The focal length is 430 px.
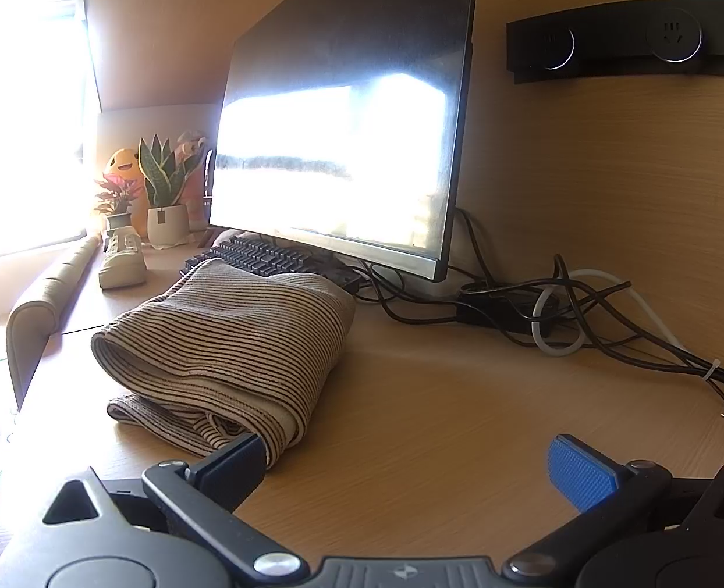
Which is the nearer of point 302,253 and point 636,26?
point 636,26

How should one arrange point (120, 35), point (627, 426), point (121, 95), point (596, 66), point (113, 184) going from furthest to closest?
point (113, 184)
point (121, 95)
point (120, 35)
point (596, 66)
point (627, 426)

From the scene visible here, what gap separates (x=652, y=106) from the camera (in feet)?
1.067

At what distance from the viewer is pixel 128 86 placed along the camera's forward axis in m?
1.439

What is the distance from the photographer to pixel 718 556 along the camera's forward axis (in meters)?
0.039

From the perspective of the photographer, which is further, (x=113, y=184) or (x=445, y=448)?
(x=113, y=184)

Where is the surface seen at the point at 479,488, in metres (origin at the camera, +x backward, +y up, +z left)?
(-0.224, -0.111, -0.066)

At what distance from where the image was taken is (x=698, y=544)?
4.3 centimetres

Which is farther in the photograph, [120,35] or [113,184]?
[113,184]

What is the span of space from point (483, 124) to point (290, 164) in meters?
0.262

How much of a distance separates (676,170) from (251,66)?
2.495ft

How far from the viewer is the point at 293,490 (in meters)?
0.230

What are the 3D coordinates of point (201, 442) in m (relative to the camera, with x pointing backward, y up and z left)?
(-0.254, -0.092, 0.105)

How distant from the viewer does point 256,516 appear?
8.28 inches

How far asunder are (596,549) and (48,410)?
17.49 inches

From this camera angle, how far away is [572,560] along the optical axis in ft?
0.163

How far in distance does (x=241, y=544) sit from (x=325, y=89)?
1.641 ft

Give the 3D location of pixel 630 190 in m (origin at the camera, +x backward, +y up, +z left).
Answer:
(-0.367, 0.112, -0.265)

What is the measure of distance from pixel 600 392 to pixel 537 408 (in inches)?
2.56

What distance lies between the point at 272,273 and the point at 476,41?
0.427 meters

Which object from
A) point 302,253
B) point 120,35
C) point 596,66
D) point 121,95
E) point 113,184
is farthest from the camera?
point 113,184

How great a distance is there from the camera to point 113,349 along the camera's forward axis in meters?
0.259

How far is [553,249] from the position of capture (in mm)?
464
